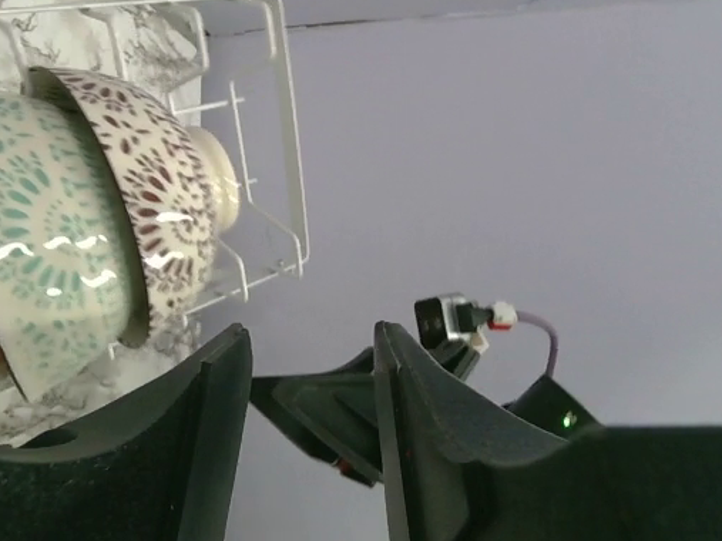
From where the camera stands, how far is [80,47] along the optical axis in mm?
442

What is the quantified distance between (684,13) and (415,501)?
2.393 feet

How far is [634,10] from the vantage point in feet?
2.114

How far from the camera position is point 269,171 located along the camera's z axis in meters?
0.720

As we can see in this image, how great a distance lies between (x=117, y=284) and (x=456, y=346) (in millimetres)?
228

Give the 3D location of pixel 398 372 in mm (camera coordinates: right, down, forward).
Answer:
(7, 20, 110)

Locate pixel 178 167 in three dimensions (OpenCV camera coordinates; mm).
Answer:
(-63, -36, 191)

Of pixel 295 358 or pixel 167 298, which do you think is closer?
pixel 167 298

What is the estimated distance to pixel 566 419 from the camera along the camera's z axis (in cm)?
38.6

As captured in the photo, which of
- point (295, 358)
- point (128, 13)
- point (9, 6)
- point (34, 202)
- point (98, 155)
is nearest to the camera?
point (34, 202)

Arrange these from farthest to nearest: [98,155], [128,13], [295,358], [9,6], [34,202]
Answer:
[295,358] → [128,13] → [9,6] → [98,155] → [34,202]

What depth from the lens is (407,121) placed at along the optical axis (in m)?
0.691

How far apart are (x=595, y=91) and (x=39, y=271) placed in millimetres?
649

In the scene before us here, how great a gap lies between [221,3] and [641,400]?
0.664 m

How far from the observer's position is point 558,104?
0.659m

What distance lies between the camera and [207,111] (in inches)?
27.82

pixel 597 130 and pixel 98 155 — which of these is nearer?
pixel 98 155

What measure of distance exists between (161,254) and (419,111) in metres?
0.556

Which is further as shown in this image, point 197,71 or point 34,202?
point 197,71

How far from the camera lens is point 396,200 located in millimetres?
693

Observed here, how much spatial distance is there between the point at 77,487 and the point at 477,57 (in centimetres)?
70.3

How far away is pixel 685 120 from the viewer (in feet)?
2.082

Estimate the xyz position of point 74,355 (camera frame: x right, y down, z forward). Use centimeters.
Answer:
(-9.4, 2.8, 17.9)
